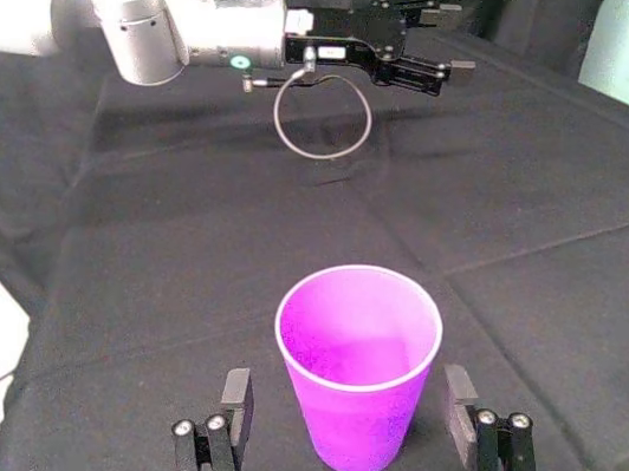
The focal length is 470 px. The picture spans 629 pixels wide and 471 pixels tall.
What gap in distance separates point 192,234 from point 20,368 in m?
0.145

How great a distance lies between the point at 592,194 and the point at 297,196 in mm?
248

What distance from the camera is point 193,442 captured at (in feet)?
0.481

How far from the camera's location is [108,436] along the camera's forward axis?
234 millimetres

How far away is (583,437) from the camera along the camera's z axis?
22.1cm

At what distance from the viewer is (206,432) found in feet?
0.491

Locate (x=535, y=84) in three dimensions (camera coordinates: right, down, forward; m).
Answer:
(0.280, -0.192, 0.585)

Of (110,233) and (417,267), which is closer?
(417,267)

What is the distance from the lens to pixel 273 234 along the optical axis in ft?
1.188

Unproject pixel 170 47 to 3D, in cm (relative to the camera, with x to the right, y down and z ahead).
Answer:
(-11.5, -15.1, 37.2)

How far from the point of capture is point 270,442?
0.228 m

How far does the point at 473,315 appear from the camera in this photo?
0.286 m

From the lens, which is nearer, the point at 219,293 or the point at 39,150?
the point at 219,293

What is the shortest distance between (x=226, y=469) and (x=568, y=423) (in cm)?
17.7

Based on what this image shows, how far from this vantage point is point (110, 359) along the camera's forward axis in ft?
0.898

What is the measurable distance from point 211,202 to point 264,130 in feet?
0.479

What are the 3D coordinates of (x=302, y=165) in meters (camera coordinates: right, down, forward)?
(-0.012, -0.067, 0.447)

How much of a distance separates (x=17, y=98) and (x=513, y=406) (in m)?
0.963

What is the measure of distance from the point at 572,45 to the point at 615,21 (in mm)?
142

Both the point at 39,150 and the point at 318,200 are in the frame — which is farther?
the point at 39,150

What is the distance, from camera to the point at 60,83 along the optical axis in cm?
85.5

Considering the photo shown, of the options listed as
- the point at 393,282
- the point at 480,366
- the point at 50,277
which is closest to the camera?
the point at 393,282

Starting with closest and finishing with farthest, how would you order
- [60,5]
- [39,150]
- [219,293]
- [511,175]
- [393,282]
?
[393,282], [219,293], [60,5], [511,175], [39,150]
